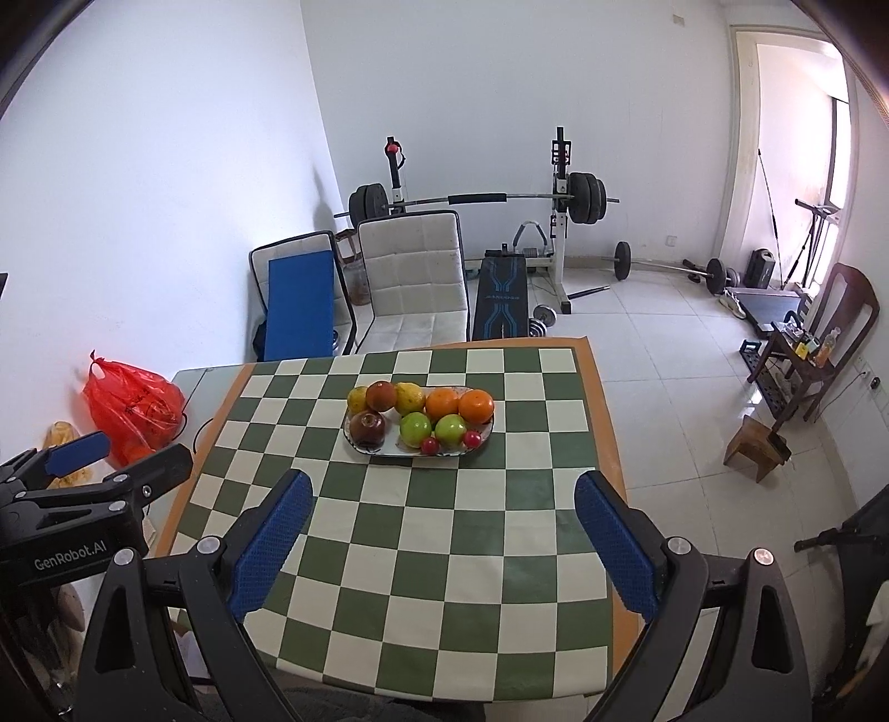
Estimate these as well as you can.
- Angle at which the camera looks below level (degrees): 43°
